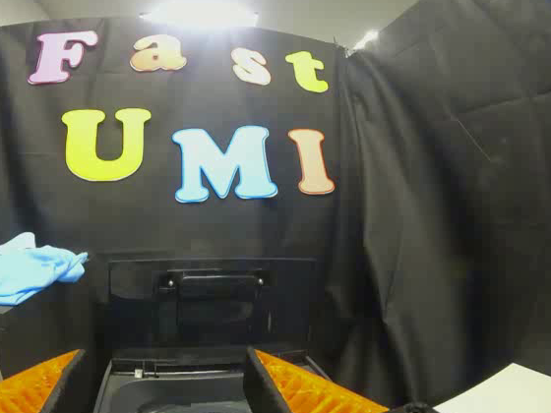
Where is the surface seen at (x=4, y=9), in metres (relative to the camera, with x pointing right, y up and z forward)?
(-1.422, 1.464, 1.044)

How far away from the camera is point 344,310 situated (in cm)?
123.3

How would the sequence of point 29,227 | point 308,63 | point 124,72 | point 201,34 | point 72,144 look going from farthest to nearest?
1. point 308,63
2. point 201,34
3. point 124,72
4. point 72,144
5. point 29,227

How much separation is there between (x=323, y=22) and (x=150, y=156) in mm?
2435

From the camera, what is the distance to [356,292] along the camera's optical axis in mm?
1226

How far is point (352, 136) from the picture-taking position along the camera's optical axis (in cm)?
133.9

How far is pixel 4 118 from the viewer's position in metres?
0.795

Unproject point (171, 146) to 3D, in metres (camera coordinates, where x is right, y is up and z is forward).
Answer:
(-0.350, 0.247, 1.065)

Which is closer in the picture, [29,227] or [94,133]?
[29,227]

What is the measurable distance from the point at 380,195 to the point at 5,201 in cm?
131.3

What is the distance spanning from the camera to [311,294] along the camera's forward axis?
1.846 feet

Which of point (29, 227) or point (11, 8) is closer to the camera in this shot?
point (29, 227)

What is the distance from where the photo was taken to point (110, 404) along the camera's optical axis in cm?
36.0

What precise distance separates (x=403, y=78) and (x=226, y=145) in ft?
2.630

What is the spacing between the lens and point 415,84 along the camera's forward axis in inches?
43.12

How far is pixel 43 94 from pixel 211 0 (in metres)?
1.988

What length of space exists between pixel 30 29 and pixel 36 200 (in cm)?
90.9

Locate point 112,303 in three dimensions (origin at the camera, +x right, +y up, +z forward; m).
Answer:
(-0.260, -0.185, 0.458)

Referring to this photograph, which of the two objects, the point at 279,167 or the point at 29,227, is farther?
the point at 279,167

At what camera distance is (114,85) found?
103.6 centimetres

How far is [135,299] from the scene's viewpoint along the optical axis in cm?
46.6

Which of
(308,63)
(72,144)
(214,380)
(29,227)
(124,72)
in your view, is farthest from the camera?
(308,63)

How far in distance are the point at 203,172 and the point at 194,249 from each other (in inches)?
11.85
